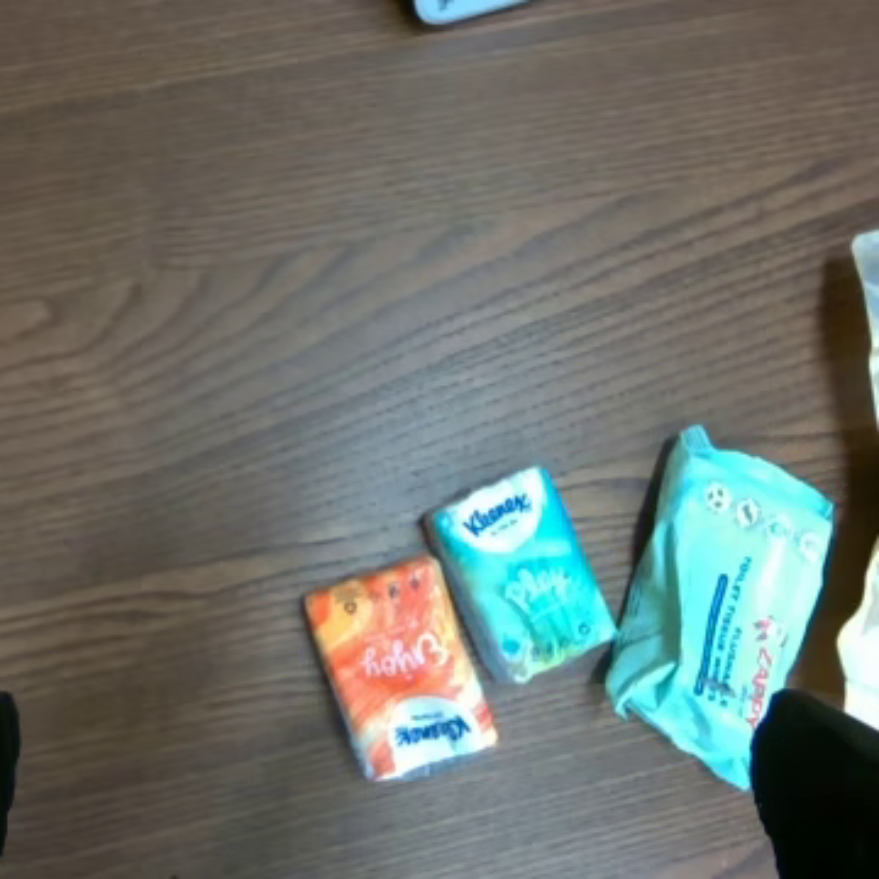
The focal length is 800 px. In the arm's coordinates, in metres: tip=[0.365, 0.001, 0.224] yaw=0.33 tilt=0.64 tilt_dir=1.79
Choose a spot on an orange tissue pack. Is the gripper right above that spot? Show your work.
Orange tissue pack: pixel (384, 621)
Going straight down, the gripper lands at: (331, 628)
Error right in the picture ≈ 0.019 m
Error up in the picture ≈ 0.003 m
Picture right, in the arm's axes = (cos(yaw), sin(yaw)) = (cos(0.33), sin(0.33)) = (0.946, 0.324)
Picture up, in the arm's axes = (-sin(yaw), cos(yaw)) = (-0.324, 0.946)
Move = error right × picture right + error up × picture up = 0.019 × (0.946, 0.324) + 0.003 × (-0.324, 0.946) = (0.017, 0.009) m
Target = tip + move = (0.365, 0.001) + (0.017, 0.009) = (0.382, 0.010) m
Length of the move = √(0.017² + 0.009²) = 0.019 m
Lined up (within 0.02 m)? 0.019 < 0.02, so yes
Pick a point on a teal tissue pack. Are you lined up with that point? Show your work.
Teal tissue pack: pixel (504, 535)
Going straight down, the gripper lands at: (331, 628)
Error right in the picture ≈ 0.065 m
Error up in the picture ≈ 0.035 m
Picture right, in the arm's axes = (cos(yaw), sin(yaw)) = (cos(0.33), sin(0.33)) = (0.946, 0.324)
Picture up, in the arm's axes = (-sin(yaw), cos(yaw)) = (-0.324, 0.946)
Move = error right × picture right + error up × picture up = 0.065 × (0.946, 0.324) + 0.035 × (-0.324, 0.946) = (0.050, 0.054) m
Target = tip + move = (0.365, 0.001) + (0.050, 0.054) = (0.415, 0.055) m
Length of the move = √(0.050² + 0.054²) = 0.074 m
Lined up (within 0.02 m)? 0.074 ≥ 0.02, so no
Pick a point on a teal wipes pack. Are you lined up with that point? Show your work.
Teal wipes pack: pixel (731, 570)
Going straight down, the gripper lands at: (331, 628)
Error right in the picture ≈ 0.158 m
Error up in the picture ≈ 0.023 m
Picture right, in the arm's axes = (cos(yaw), sin(yaw)) = (cos(0.33), sin(0.33)) = (0.946, 0.324)
Picture up, in the arm's axes = (-sin(yaw), cos(yaw)) = (-0.324, 0.946)
Move = error right × picture right + error up × picture up = 0.158 × (0.946, 0.324) + 0.023 × (-0.324, 0.946) = (0.142, 0.073) m
Target = tip + move = (0.365, 0.001) + (0.142, 0.073) = (0.507, 0.074) m
Length of the move = √(0.142² + 0.073²) = 0.160 m
Lined up (within 0.02 m)? 0.160 ≥ 0.02, so no
